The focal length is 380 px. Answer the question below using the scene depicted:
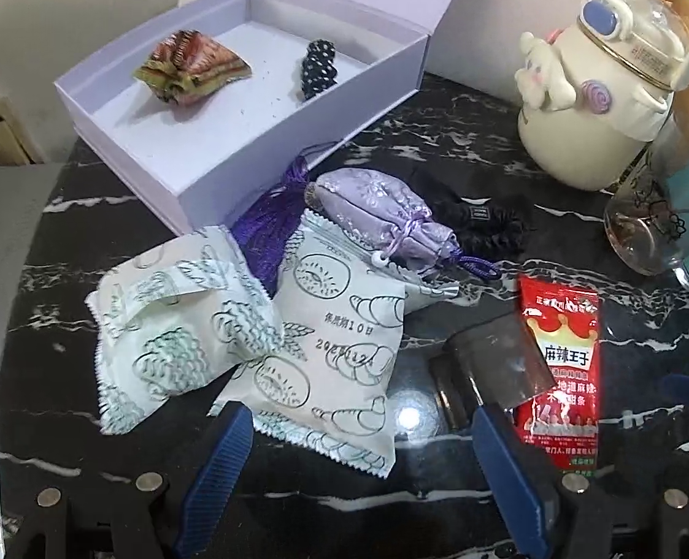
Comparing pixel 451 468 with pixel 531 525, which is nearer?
pixel 531 525

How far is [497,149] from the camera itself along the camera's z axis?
282 mm

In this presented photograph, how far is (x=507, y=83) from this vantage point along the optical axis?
0.306 m

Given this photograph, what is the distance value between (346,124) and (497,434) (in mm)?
244

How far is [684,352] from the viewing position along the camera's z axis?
0.191 metres

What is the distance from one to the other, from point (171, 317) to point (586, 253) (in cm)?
27.0

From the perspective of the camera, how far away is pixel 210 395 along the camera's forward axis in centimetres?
20.4

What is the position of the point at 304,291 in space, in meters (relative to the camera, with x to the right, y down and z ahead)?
(-0.020, 0.006, 0.189)

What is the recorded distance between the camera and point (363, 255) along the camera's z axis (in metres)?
0.199

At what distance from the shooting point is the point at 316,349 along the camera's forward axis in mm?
178

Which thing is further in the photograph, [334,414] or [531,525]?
[334,414]

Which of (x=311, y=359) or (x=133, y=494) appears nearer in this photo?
(x=133, y=494)

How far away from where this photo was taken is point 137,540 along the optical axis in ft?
0.160

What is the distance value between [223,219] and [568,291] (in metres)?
0.231

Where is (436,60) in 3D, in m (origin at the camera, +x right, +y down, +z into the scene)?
(0.088, -0.222, 0.323)

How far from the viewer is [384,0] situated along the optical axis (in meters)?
0.286

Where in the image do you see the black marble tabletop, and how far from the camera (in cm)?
(583, 249), 23.3 cm

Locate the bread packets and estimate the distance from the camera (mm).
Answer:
[319,347], 178 mm

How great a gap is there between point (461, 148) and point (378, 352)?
199mm
